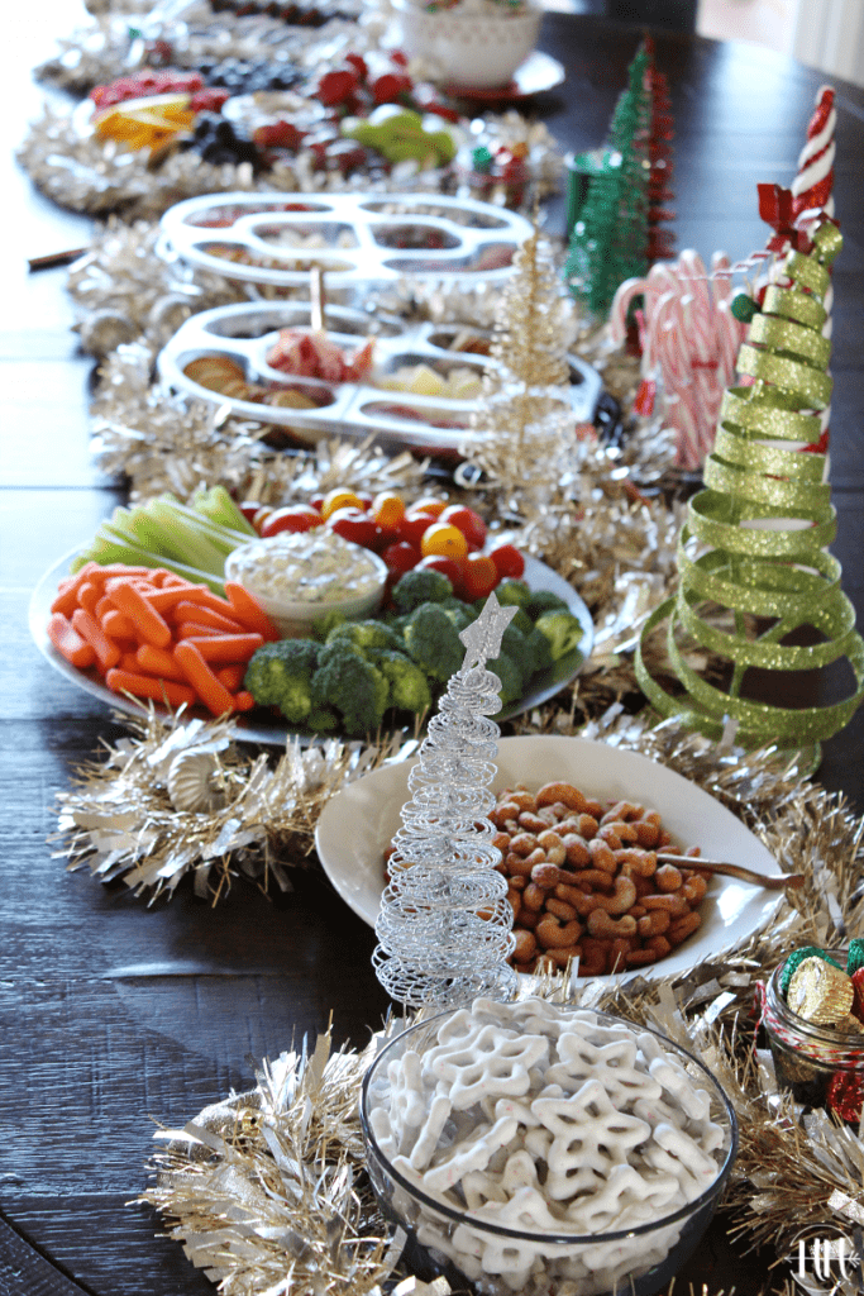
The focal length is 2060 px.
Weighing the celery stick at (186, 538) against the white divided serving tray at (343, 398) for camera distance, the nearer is the celery stick.
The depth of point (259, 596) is 1.29 m.
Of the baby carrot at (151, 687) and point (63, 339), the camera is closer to the baby carrot at (151, 687).
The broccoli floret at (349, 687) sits 1.21 m from the camera.
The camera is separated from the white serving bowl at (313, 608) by 1.28 m.
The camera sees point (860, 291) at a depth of 2.00 m.
